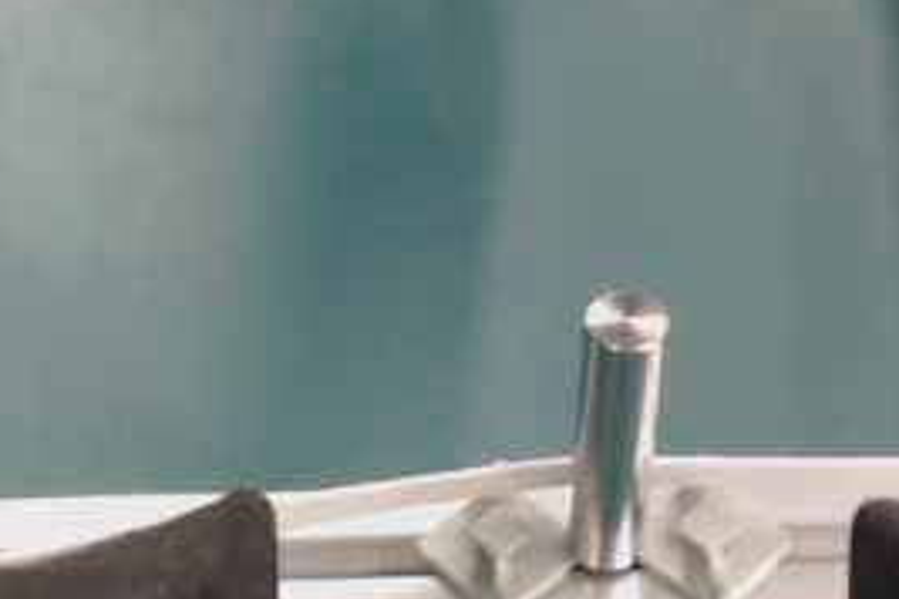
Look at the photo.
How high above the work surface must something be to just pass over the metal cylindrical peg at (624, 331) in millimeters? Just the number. 83
